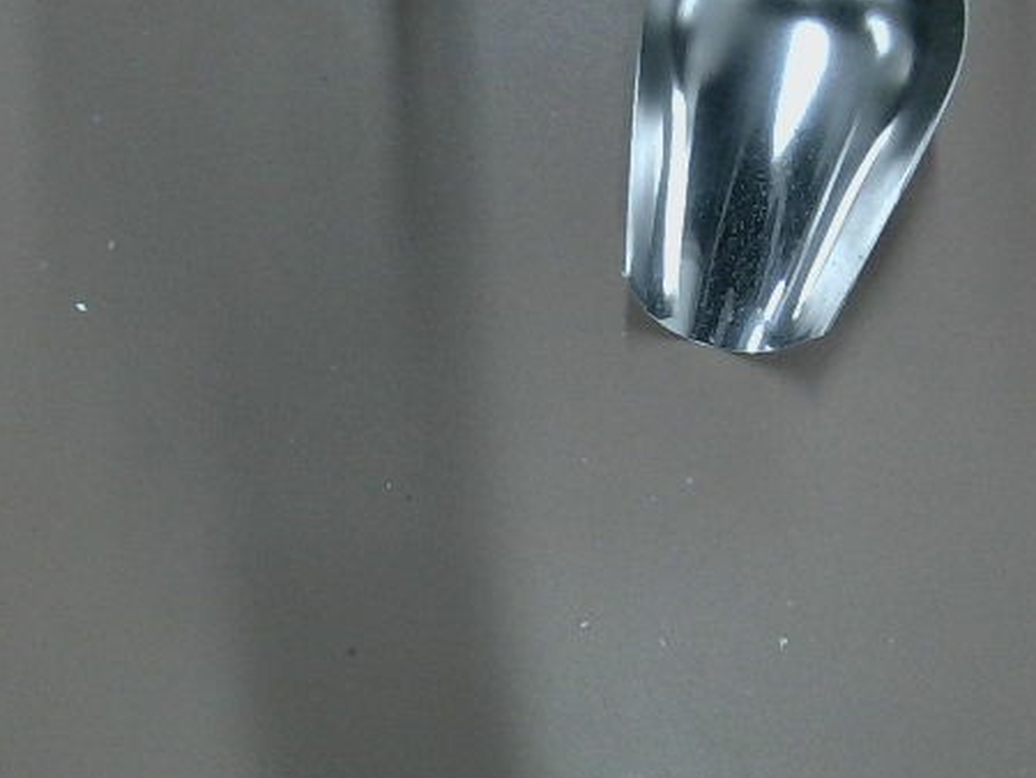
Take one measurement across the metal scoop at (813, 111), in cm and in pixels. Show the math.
Actual size: about 9.4 cm
Endpoints: (634, 79), (933, 133)
Size in the image = sqrt((933 - 634)^2 + (133 - 79)^2) = 304 px
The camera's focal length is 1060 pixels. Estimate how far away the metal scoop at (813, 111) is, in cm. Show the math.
Distance from the camera = focal length * actual size / size in the image = 1060 * 9.4 / 304 = 32.8 cm
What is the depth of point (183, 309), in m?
0.357
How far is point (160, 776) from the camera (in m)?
0.360
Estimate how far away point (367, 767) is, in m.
0.360
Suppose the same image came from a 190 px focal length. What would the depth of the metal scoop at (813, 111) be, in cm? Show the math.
Distance from the camera = focal length * actual size / size in the image = 190 * 9.4 / 304 = 5.9 cm
